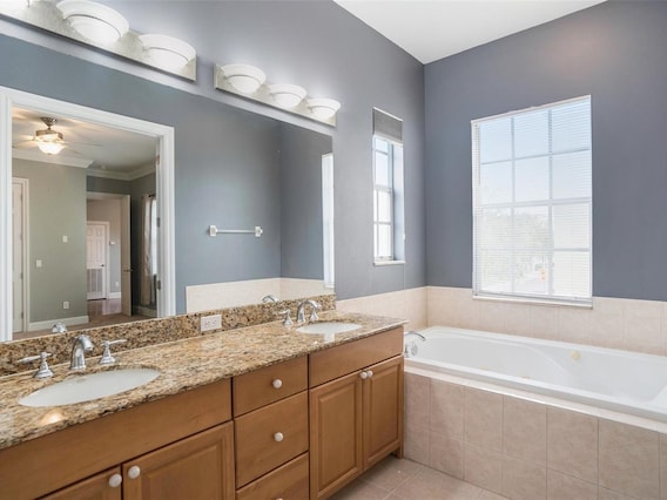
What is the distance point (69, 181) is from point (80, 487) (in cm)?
111

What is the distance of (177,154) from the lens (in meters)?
1.90

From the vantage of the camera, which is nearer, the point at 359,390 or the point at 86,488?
the point at 86,488

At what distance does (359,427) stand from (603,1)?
3.41 metres

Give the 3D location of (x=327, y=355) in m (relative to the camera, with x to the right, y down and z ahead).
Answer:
(-0.03, 0.50, 1.86)

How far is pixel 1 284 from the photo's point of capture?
4.52 feet

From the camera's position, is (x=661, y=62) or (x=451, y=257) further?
(x=451, y=257)

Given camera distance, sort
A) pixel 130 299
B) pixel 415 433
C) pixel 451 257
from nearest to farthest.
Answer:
pixel 130 299
pixel 415 433
pixel 451 257

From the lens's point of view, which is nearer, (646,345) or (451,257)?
(646,345)

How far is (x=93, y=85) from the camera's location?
1.63m

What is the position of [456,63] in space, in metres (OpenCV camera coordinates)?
(1.15, -1.74, 3.62)

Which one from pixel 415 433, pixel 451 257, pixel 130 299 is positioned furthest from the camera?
pixel 451 257

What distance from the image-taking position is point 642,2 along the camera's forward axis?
8.84ft

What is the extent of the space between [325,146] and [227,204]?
3.15ft

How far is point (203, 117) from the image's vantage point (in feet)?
6.65

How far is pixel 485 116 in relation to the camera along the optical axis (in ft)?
11.4

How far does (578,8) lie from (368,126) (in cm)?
179

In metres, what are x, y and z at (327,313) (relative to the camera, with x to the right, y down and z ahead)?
(-0.04, 0.43, 2.62)

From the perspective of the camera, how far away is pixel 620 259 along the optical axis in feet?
9.24

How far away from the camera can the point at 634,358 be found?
2.64 meters

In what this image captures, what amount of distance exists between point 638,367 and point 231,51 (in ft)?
10.8

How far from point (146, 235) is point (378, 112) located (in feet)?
7.10

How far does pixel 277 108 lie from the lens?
2.41 m
